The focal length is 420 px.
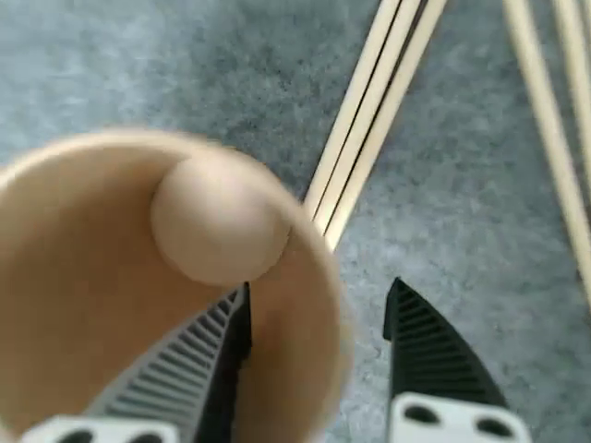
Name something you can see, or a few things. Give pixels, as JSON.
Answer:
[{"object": "paper cup", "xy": [83, 276]}]

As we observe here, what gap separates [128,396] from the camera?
0.085 m

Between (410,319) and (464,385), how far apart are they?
0.076ft

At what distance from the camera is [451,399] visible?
0.266 ft

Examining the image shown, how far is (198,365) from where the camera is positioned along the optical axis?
92 millimetres

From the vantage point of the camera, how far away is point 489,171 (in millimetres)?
164

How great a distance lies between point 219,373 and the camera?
3.65 inches

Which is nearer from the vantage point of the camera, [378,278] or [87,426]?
[87,426]

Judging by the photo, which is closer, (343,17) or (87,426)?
(87,426)

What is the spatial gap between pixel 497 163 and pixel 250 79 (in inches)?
3.96

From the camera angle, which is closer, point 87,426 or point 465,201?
point 87,426

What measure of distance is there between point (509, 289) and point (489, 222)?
0.104 feet

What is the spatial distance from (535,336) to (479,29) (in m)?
0.131

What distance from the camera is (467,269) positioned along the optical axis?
0.176 metres

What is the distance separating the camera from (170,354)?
0.095 metres

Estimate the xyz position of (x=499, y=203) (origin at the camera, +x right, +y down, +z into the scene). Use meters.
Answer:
(0.085, -0.005, 0.167)

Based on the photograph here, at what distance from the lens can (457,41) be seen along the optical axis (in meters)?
0.150

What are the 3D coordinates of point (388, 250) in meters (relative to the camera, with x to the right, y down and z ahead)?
(0.043, 0.014, 0.175)
